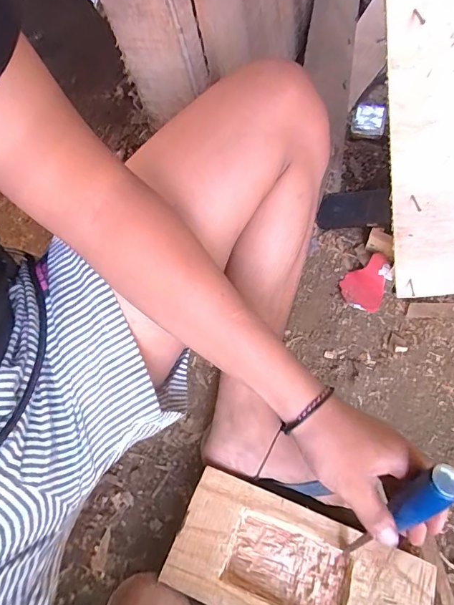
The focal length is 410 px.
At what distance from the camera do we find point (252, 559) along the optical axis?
0.464 m

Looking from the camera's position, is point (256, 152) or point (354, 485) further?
point (256, 152)

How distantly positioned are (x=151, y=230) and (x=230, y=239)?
0.384ft

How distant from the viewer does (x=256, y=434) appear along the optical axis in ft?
1.542

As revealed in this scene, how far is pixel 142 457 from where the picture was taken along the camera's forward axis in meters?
0.556

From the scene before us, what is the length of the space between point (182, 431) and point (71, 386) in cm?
26.4

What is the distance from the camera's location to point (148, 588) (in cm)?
43.3

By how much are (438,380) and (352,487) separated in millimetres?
351

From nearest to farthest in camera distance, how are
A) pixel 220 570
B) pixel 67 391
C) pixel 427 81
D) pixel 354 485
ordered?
pixel 354 485 → pixel 67 391 → pixel 427 81 → pixel 220 570

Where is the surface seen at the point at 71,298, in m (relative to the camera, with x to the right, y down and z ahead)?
(-0.128, -0.004, 0.357)

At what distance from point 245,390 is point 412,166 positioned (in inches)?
12.64

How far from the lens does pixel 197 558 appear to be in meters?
0.448

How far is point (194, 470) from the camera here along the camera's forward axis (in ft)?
1.852

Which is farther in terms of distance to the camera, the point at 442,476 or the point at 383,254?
the point at 383,254

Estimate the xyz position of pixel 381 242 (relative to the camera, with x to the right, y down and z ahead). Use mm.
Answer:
(251, -99, 650)

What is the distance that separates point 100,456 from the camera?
1.188ft

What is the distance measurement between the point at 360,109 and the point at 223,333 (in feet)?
2.382

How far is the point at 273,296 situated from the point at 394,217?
22.3cm

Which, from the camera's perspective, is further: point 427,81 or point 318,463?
point 427,81

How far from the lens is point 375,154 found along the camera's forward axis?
2.568 feet

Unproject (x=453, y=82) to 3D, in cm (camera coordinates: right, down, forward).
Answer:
(22.9, -22.3, 39.0)

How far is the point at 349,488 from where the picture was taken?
29.2cm

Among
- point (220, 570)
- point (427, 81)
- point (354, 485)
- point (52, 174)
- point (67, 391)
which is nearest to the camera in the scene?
point (52, 174)
